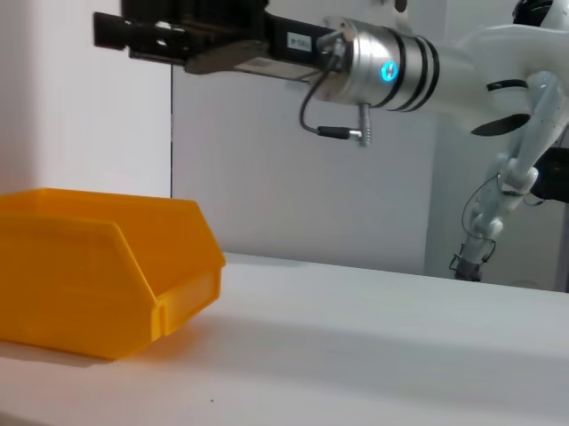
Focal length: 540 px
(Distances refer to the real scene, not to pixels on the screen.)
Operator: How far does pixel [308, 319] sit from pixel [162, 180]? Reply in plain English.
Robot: The actual distance between pixel [162, 180] and pixel [308, 319] is close to 39 centimeters.
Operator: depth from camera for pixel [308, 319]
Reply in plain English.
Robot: The z-distance from the camera to pixel [308, 319] is 56 centimeters.
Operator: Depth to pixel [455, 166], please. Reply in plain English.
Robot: The camera depth at pixel [455, 166] is 221 centimeters.
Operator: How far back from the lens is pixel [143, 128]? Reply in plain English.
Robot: The distance from the camera to pixel [143, 128] is 78 centimeters.
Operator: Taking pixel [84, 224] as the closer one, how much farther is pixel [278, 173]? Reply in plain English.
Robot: Pixel [278, 173] is more remote from the camera than pixel [84, 224] by 41 centimeters.
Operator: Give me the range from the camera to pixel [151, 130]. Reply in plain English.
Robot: The camera is separated from pixel [151, 130] by 80 centimeters.
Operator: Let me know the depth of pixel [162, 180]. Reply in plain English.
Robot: The camera sees pixel [162, 180] at a depth of 84 centimeters.
